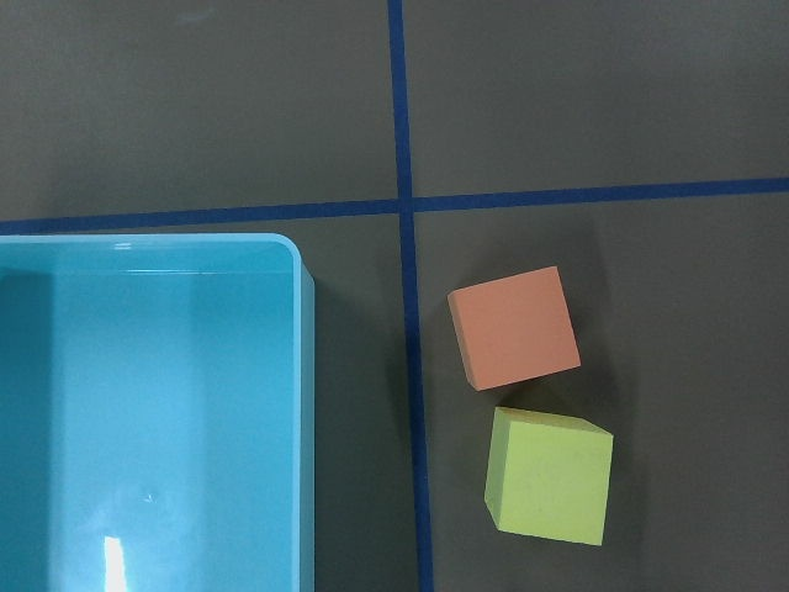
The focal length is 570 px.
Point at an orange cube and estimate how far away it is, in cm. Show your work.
Position in the image: (515, 327)
Endpoints: (459, 343), (569, 315)
Apparent size = sqrt((569 - 459)**2 + (343 - 315)**2) = 114 px
True size ~ 6.6 cm
Distance = focal length * true size / apparent size = 570 * 6.6 / 114 = 33.0 cm
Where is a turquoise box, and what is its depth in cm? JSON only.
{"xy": [301, 395], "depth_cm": 30.8}
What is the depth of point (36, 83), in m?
0.407
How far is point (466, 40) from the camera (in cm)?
40.2
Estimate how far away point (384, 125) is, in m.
0.401
